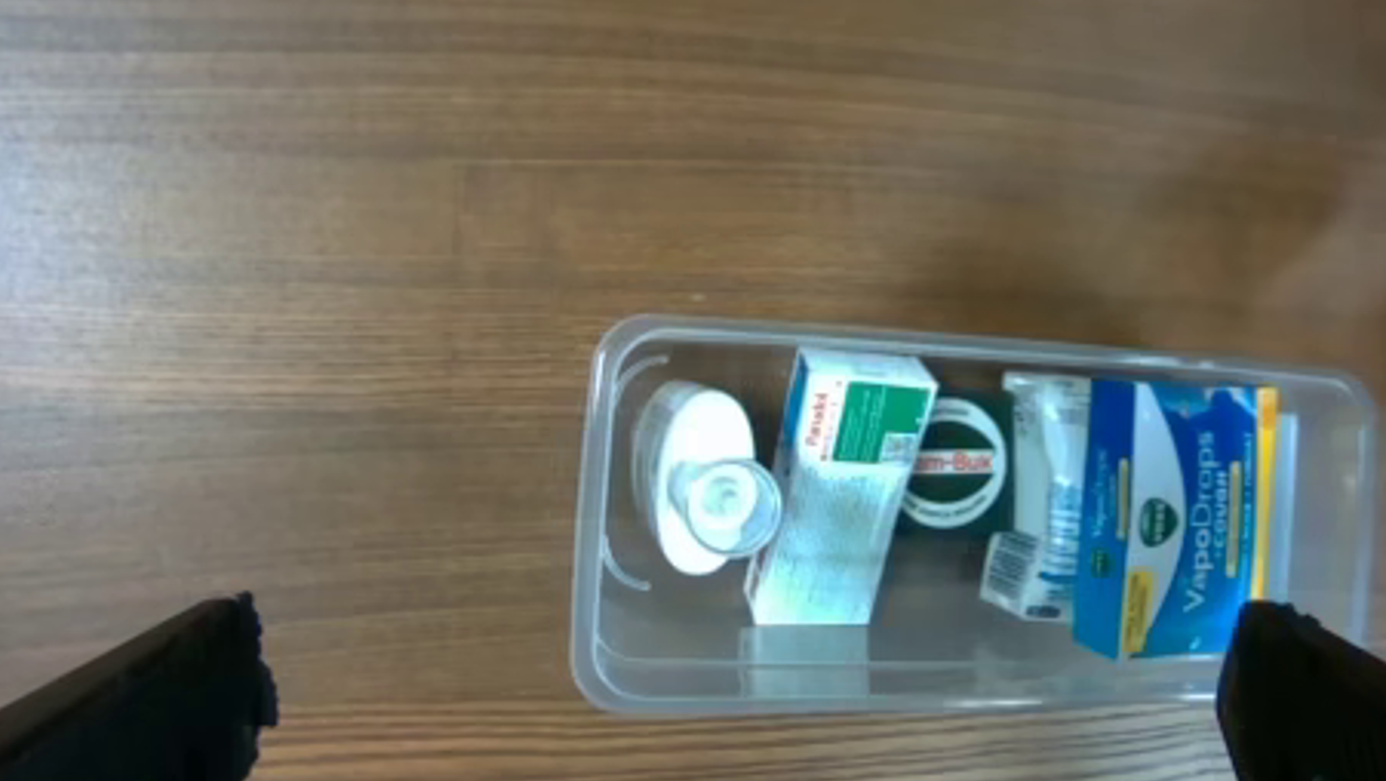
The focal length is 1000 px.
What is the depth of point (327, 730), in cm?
39.6
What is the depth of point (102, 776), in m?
0.072
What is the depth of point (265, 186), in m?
0.396
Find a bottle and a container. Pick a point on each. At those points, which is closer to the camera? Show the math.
Bottle: at (708, 505), depth ≈ 34.6 cm
Container: at (686, 684), depth ≈ 43.0 cm
Compare the depths: 34.6 < 43.0
Answer: bottle
